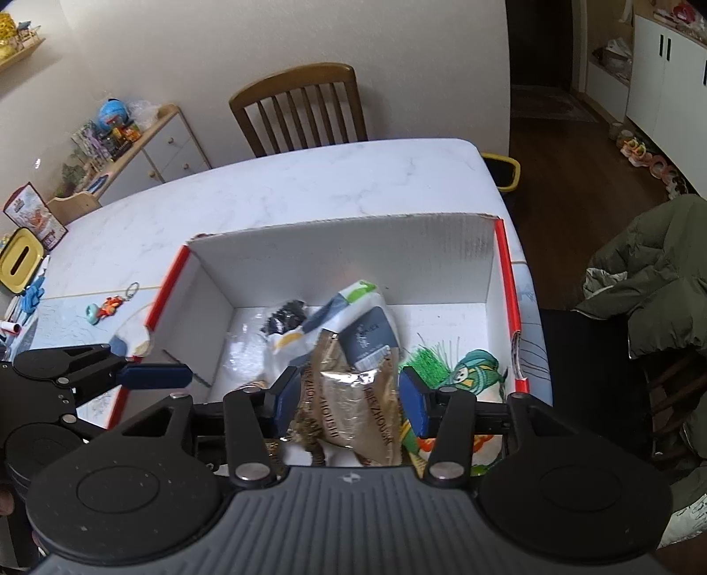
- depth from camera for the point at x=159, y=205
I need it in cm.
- Roughly 59.3 centimetres from the viewpoint.
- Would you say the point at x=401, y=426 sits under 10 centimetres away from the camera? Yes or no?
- no
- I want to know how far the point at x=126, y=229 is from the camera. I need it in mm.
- Its depth is about 581 millimetres.
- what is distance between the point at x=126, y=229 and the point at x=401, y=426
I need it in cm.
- It comes to 67.6 centimetres.
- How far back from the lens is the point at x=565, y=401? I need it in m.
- Approximately 0.466 metres.
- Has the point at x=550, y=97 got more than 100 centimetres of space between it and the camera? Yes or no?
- yes
